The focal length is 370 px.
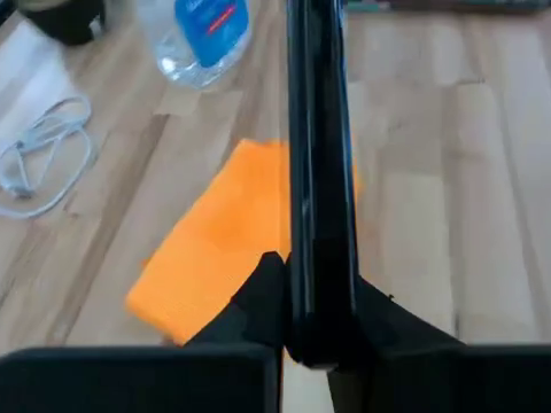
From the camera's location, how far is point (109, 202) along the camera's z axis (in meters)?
0.32

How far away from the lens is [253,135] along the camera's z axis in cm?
33.4

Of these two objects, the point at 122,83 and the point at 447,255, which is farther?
the point at 122,83

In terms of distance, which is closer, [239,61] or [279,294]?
[279,294]

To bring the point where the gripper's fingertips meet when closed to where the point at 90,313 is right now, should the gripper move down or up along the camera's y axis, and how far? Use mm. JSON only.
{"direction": "down", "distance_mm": 56}

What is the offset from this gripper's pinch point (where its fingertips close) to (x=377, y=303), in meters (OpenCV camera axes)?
(0.012, -0.001, -0.036)

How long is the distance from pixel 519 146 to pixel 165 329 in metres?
0.28

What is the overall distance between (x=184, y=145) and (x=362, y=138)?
0.16m

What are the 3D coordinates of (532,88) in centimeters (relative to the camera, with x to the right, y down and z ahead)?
(21.4, -9.8, 31.4)

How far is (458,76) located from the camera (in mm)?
335

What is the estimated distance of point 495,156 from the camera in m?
0.28

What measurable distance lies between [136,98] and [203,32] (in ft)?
0.34

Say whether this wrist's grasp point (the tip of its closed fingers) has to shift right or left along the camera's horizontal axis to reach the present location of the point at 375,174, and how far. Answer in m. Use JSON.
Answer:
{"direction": "right", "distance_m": 0.069}

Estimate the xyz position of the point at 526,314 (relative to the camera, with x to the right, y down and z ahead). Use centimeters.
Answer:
(14.6, 6.4, 21.8)

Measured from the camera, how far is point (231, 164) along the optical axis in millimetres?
286

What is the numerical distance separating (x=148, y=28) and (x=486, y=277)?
340 millimetres

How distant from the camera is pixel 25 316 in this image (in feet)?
0.88

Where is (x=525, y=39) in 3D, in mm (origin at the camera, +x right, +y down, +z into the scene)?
(231, -154, 348)

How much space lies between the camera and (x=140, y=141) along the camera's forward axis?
35.3 centimetres

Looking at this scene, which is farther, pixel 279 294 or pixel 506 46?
pixel 506 46

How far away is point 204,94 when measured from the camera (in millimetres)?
376

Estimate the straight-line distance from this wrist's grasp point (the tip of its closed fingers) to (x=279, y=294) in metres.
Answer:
0.03

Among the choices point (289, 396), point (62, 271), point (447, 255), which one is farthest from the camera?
point (62, 271)

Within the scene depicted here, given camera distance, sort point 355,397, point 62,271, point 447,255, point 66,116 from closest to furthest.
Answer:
1. point 355,397
2. point 447,255
3. point 62,271
4. point 66,116

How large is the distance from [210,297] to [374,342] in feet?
0.57

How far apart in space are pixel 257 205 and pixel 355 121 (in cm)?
12.6

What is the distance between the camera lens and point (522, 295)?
0.22 meters
